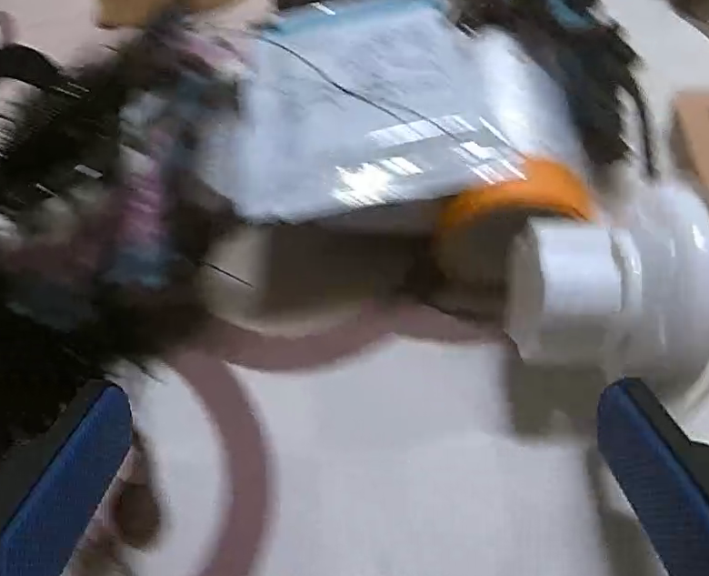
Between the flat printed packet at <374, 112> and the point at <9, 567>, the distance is 129 mm.
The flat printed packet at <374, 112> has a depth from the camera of 141 mm.
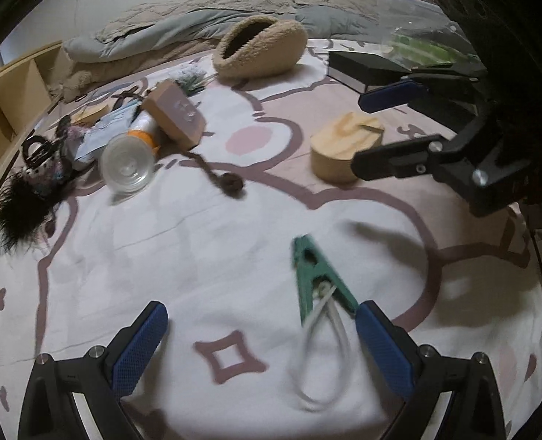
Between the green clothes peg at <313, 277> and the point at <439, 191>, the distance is 130 mm.
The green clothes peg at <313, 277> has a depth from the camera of 105 mm.
